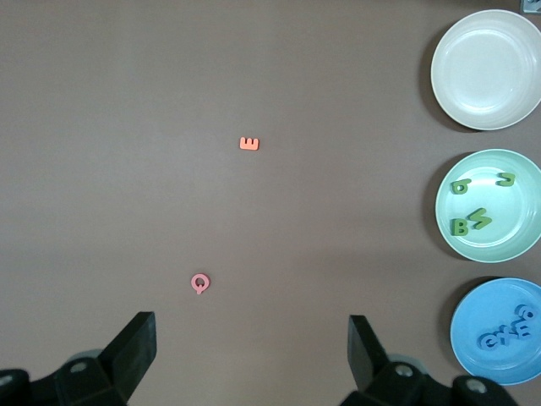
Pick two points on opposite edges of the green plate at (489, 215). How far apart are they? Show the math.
Real size ~ 19.7 cm
Edge pixels: (488, 150), (488, 262)
Apparent size = 262 - 150 = 112 px
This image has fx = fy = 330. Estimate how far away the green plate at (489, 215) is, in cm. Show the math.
Depth = focal length * real size / apparent size = 330 * 19.7 / 112 = 58.0 cm
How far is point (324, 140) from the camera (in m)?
0.58
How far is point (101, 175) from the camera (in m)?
0.60
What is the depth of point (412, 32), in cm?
56.7
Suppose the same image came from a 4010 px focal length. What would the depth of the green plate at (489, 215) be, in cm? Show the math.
Depth = focal length * real size / apparent size = 4010 * 19.7 / 112 = 705.3 cm
